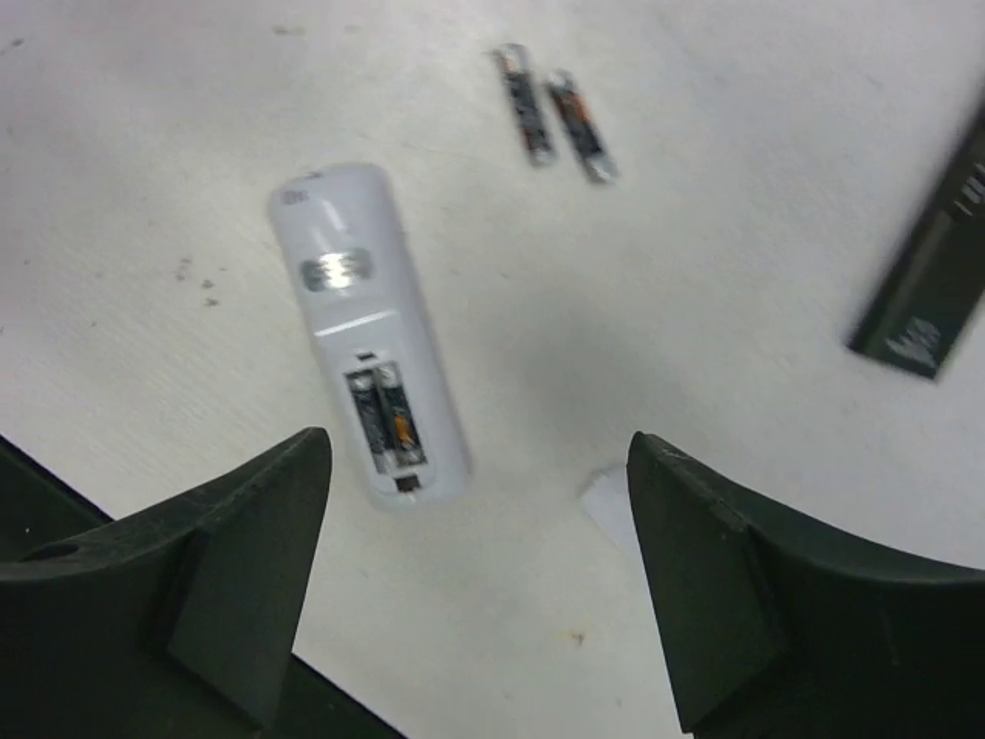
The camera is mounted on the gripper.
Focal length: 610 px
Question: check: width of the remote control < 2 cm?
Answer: No

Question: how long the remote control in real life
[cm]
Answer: 14 cm

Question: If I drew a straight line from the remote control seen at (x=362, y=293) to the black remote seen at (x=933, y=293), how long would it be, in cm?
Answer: 22 cm

